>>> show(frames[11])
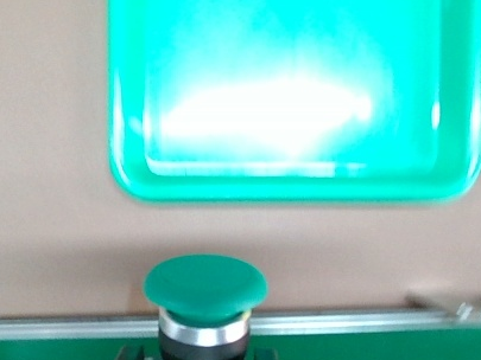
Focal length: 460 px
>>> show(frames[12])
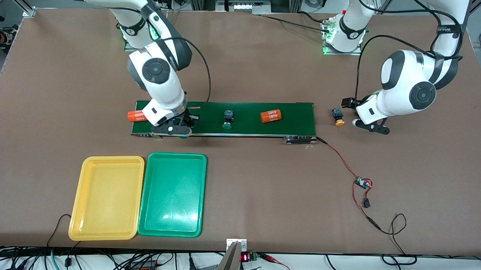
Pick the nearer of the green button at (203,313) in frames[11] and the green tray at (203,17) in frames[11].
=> green button
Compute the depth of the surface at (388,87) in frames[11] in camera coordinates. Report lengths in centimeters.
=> 33.6
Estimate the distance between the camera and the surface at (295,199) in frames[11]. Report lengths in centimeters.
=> 31.3
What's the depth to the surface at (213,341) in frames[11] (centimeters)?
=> 13.4
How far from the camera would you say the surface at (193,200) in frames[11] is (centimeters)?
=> 31.3
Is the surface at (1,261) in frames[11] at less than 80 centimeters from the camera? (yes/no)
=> Yes.
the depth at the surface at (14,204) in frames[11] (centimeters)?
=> 32.6
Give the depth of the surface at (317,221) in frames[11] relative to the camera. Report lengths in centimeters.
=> 33.3
